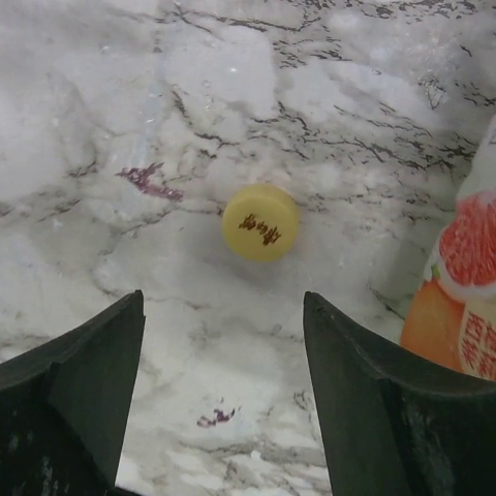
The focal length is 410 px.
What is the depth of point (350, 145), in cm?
15.1
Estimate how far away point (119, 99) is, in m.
0.16
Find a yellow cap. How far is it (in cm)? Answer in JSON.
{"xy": [260, 216], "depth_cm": 15.6}
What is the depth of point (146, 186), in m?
0.17
